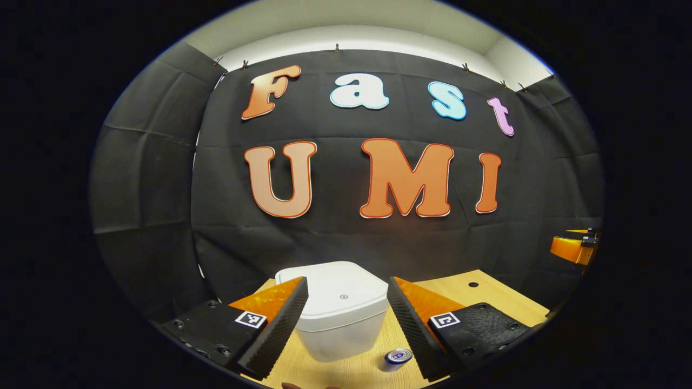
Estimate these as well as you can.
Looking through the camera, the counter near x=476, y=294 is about 48.0 cm away.
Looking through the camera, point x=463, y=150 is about 58.2 cm away.
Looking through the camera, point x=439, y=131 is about 57.8 cm away.
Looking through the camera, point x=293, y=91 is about 58.3 cm away.
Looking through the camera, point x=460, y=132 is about 56.1 cm away.
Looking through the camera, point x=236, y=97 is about 57.9 cm away.
